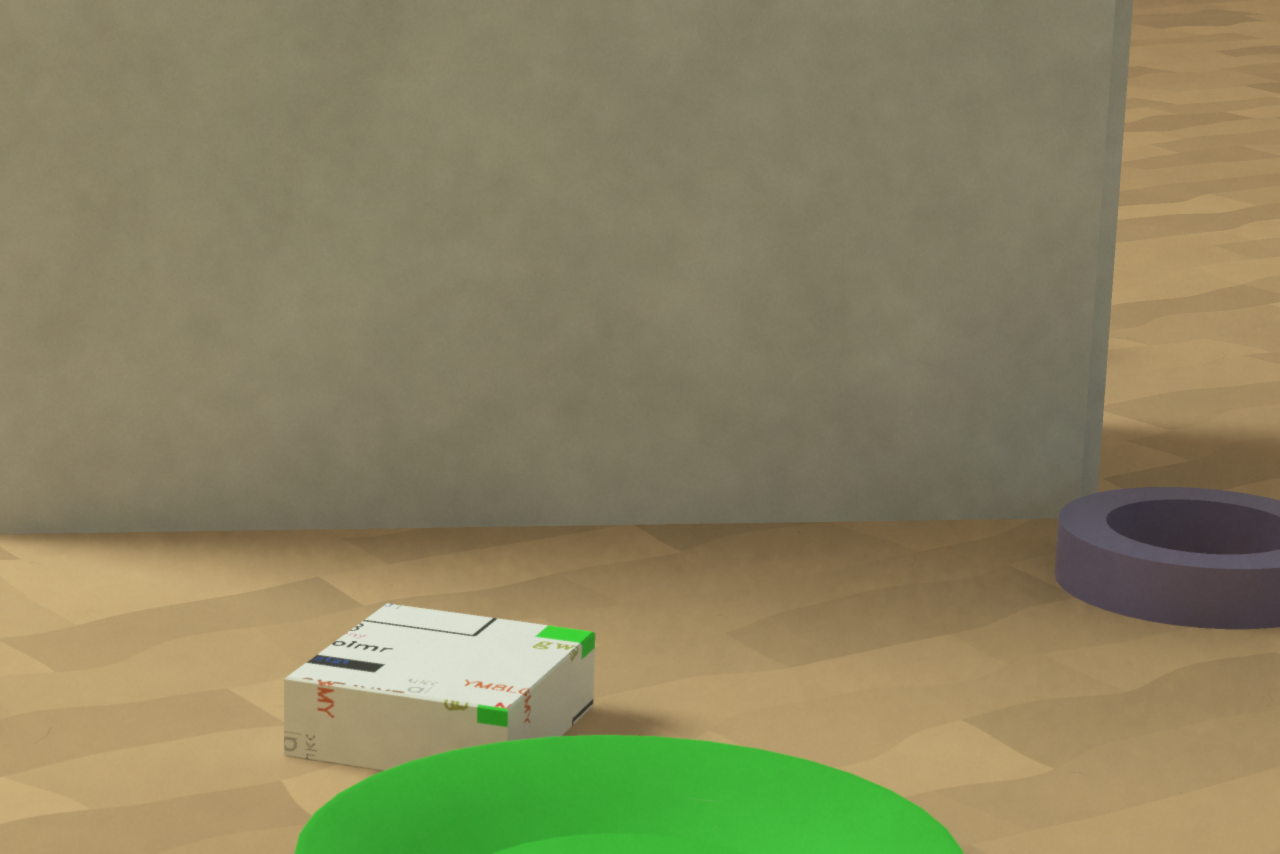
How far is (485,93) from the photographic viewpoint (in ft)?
4.046

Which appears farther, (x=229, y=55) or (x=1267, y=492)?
(x=1267, y=492)

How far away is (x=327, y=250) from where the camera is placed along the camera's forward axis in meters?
1.239

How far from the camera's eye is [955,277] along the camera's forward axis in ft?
4.212

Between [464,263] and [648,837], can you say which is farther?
[464,263]

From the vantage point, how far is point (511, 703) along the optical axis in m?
0.994

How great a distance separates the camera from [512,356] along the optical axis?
1263 mm

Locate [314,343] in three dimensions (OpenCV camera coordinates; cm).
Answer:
(-13.1, -3.4, 124.8)

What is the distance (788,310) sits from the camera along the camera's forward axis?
4.187 feet

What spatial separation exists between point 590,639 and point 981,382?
0.980 feet

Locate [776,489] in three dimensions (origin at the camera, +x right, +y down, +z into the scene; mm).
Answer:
(57, 26, 1295)

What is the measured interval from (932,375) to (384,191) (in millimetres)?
242

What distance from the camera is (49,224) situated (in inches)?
48.00

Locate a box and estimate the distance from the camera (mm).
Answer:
[435, 687], 1006 mm

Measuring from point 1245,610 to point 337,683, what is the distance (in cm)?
37.1

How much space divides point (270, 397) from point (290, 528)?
2.20 inches

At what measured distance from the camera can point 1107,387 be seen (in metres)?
1.547

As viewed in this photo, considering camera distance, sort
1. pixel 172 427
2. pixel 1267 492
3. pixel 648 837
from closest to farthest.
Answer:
pixel 648 837
pixel 172 427
pixel 1267 492
